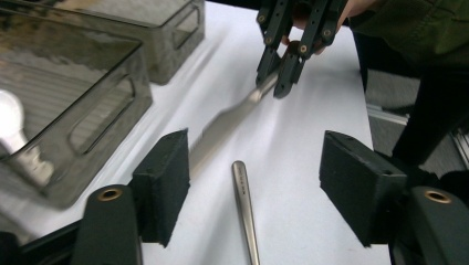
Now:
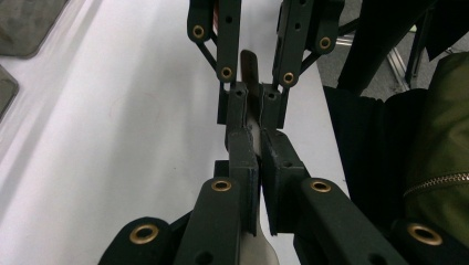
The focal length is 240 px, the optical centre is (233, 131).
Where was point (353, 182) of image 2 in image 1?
hidden
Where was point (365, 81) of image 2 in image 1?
[423, 155]
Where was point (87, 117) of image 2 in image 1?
[192, 129]
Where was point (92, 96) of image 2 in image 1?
[197, 116]
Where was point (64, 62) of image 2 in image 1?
[183, 91]
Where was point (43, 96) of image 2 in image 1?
[166, 110]
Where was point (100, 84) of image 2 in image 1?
[203, 109]
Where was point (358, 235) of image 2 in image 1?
on the gripper
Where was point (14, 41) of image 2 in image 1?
[160, 73]
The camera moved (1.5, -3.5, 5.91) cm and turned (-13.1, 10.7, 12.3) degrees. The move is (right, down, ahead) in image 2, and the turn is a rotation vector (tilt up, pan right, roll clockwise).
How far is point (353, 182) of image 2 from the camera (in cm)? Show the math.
Same point in image 1: hidden, so can't triangulate
Estimated depth ≈ 26.2 cm
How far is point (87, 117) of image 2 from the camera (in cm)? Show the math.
Same point in image 1: (192, 129)
Lens distortion: small
With the camera's turn undone = (192, 129) rotated by (13.1, -10.7, -12.3) degrees = (137, 86)
Disparity in x = 137 - 87 = 50 px
Pixels from centre = 137 - 233 = -96 px
Depth = (focal length · move right - pixels from centre · move ahead) / disparity = (240 · 1.5 - (-96) · 5.91) / 50 = (360 - (-567.36)) / 50 = 927.36 / 50 = 18.5 cm
